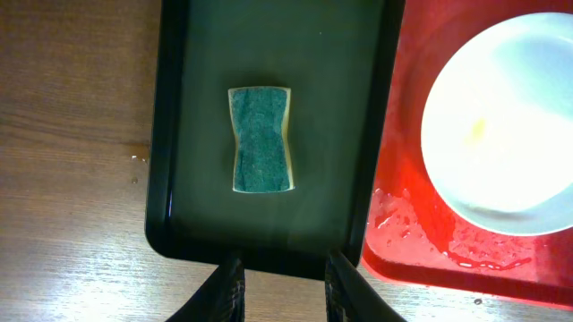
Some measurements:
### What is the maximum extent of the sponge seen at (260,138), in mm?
I'd guess 91 mm.

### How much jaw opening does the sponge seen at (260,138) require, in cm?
I'd say 4.5 cm.

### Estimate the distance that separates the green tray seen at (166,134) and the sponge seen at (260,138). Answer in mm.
Somewhere around 87 mm.

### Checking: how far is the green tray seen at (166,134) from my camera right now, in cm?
Somewhere near 26.0 cm.

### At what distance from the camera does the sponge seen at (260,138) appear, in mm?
Somewhere near 248 mm.

